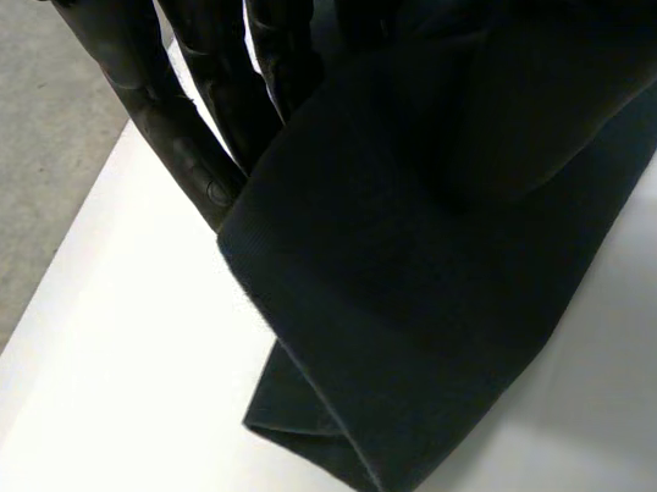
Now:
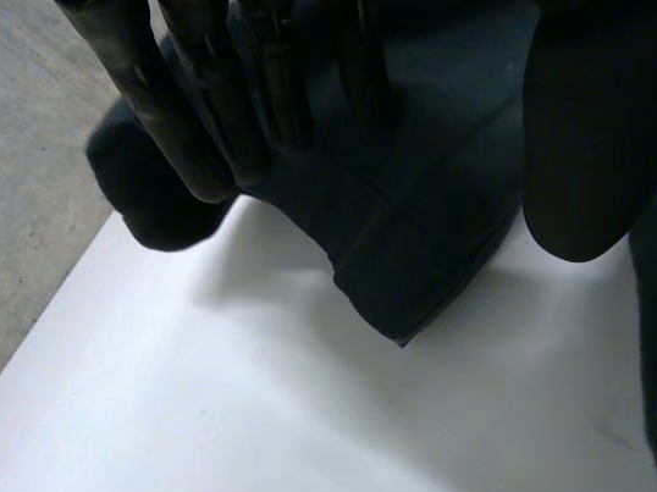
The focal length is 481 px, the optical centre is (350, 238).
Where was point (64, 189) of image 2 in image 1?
[66, 125]
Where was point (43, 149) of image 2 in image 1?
[41, 87]
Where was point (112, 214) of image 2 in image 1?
[118, 142]
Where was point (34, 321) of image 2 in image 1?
[55, 251]
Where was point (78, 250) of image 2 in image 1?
[87, 184]
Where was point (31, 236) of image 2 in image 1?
[41, 171]
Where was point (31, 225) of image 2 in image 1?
[40, 161]
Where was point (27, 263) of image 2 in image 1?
[41, 197]
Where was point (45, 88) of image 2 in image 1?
[35, 25]
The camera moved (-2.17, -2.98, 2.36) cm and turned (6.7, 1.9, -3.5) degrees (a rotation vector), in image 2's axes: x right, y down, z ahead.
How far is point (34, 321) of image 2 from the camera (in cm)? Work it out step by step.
Same point in image 1: (55, 251)
Lens distortion: small
With the camera's turn undone = (55, 251) rotated by (-6.7, -1.9, 3.5) degrees = (28, 289)
Parallax in y = 289 - 321 = -32 px
Pixels from centre = 289 - 238 = 51 px
Depth = (focal length * move down - pixels from centre * move ahead) / parallax = (481 * (-2.98) - 51 * 2.36) / (-32) = (-1433.38 - 120.36) / (-32) = -1553.74 / (-32) = 48.6 cm
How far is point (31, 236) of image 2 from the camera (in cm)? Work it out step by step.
Same point in image 1: (41, 171)
Lens distortion: small
With the camera's turn undone = (41, 171) rotated by (-6.7, -1.9, 3.5) degrees = (25, 207)
Parallax in y = 207 - 236 = -29 px
Pixels from centre = 207 - 238 = -31 px
Depth = (focal length * move down - pixels from centre * move ahead) / parallax = (481 * (-2.98) - (-31) * 2.36) / (-29) = (-1433.38 - (-73.16)) / (-29) = -1360.22 / (-29) = 46.9 cm
